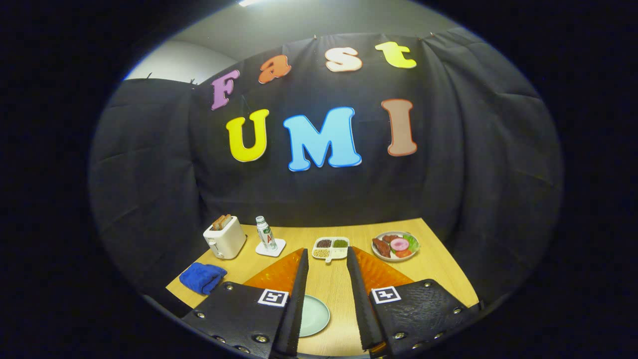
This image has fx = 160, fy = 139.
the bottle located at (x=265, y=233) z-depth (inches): 25.8
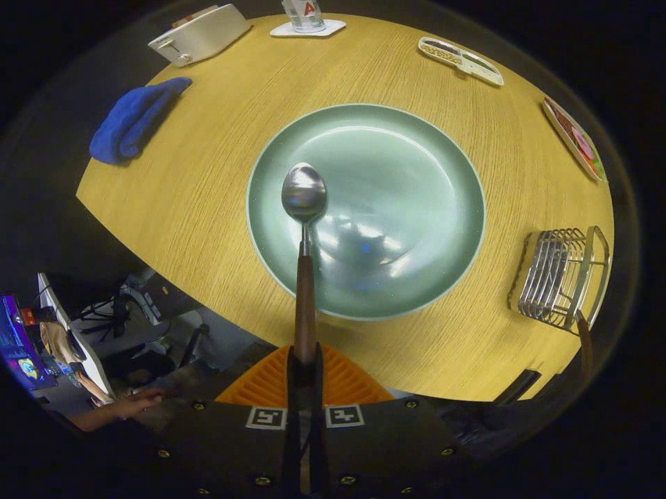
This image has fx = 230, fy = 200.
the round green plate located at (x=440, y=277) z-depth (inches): 7.2
